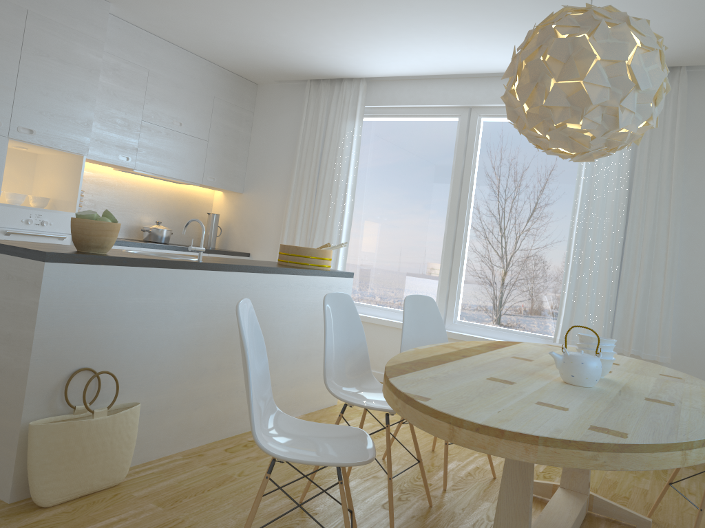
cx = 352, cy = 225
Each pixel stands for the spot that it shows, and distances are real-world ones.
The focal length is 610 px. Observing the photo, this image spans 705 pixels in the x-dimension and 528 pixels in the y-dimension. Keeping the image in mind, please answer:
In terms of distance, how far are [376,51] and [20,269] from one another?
129 inches

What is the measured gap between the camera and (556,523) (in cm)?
251

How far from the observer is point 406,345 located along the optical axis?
3.36m

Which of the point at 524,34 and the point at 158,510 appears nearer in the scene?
the point at 158,510

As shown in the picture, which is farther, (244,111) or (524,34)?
(244,111)

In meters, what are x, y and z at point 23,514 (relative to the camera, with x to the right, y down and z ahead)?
(-1.19, 1.05, 2.21)

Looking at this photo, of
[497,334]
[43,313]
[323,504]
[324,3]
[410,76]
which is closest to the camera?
[43,313]

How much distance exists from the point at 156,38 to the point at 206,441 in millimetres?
3483

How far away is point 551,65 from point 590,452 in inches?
56.6

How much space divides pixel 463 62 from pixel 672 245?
2.07m

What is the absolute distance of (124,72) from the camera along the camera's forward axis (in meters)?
4.92

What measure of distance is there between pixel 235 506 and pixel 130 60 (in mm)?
3748

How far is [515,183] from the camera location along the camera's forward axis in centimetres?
502

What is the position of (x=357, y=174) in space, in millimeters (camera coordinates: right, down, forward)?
(49, -479, 5761)

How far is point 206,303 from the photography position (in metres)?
3.10

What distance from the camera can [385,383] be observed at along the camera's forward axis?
191 centimetres

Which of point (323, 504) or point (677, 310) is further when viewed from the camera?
point (677, 310)

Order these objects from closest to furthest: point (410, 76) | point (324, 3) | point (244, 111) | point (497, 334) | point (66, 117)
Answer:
point (324, 3) < point (66, 117) < point (497, 334) < point (410, 76) < point (244, 111)

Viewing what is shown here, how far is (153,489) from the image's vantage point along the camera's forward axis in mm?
2559

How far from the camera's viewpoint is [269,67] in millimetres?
5662

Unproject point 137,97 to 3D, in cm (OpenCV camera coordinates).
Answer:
(-178, -107, 505)

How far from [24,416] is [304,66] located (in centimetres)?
394

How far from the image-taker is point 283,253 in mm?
4192
